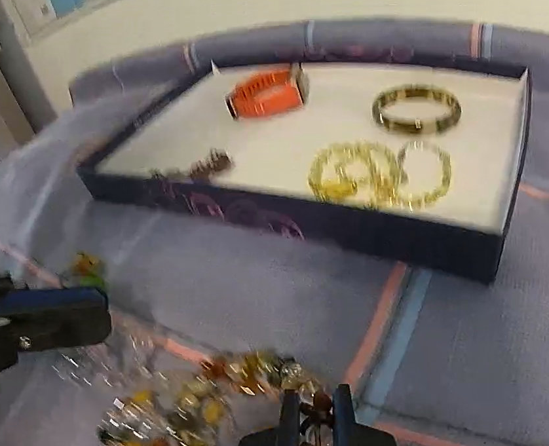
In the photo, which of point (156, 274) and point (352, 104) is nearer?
point (156, 274)

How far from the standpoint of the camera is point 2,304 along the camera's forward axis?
0.472 ft

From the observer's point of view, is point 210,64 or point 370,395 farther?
point 210,64

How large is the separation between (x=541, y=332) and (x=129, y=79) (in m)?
0.596

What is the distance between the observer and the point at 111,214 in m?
0.282

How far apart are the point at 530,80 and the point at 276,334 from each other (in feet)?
0.763

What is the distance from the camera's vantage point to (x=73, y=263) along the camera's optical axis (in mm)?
237

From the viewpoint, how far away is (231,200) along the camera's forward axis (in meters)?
0.210

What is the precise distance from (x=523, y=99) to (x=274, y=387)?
0.850 feet

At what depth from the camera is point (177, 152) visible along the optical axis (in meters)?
0.312

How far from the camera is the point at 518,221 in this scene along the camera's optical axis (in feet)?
0.573

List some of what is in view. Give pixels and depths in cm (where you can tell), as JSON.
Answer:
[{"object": "dark blue tray", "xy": [508, 216], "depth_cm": 14.0}, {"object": "amber-and-clear beaded necklace", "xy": [193, 419]}]

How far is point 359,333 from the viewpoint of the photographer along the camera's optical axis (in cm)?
15.4

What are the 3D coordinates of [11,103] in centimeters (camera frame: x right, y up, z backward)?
(-51.0, 25.9, -64.1)

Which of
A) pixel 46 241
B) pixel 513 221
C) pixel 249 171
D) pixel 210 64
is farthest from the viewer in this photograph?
pixel 210 64

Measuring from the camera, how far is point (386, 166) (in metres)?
0.227

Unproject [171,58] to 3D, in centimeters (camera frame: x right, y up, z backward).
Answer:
(-13.7, 22.2, -49.2)

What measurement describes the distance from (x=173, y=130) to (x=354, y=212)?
0.228 metres
